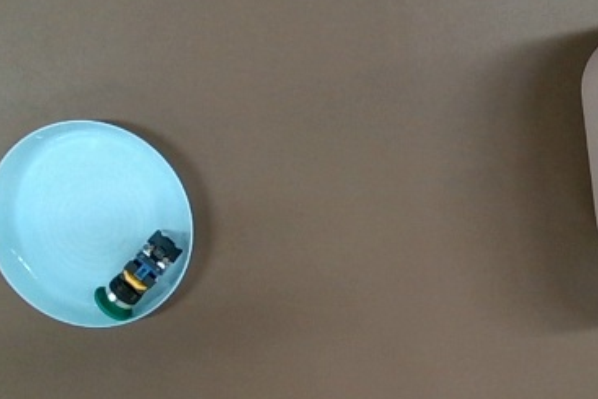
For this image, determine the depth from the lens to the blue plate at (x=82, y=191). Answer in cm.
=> Somewhere near 56.4 cm.
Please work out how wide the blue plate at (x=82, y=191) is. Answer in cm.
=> 18.7 cm wide.
